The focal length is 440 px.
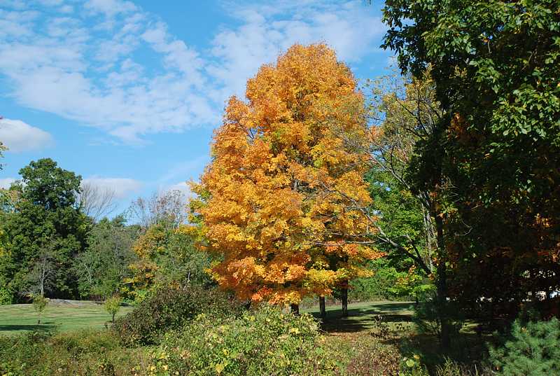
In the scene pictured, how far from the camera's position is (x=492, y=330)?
517 inches

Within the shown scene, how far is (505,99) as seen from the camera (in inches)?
283

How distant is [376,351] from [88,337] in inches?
402

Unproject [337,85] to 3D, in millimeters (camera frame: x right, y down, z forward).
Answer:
(2442, -4374, 18875)

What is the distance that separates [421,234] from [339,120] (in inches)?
309

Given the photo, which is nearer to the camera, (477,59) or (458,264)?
(477,59)

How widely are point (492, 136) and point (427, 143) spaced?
337cm

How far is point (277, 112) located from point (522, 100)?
11359mm

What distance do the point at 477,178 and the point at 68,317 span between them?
115ft

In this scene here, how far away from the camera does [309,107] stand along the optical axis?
18250mm

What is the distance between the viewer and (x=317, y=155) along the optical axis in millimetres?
17156

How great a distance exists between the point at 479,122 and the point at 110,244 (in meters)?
45.8

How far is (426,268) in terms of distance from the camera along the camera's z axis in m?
12.1

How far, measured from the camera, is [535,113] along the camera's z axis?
6902 mm

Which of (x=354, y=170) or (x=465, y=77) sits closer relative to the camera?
(x=465, y=77)

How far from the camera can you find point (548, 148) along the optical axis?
7.84 m

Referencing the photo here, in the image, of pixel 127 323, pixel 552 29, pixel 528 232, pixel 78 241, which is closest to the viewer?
pixel 552 29

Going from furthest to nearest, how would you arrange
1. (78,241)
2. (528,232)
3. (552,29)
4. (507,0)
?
(78,241) > (528,232) > (507,0) > (552,29)

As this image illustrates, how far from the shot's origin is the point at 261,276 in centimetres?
1563

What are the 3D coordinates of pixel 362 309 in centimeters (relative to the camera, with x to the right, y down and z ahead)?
(684, 1013, 3669)

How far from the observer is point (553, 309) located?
394 inches

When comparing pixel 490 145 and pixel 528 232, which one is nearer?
pixel 490 145

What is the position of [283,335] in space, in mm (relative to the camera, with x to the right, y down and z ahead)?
(61, 2849, 8547)
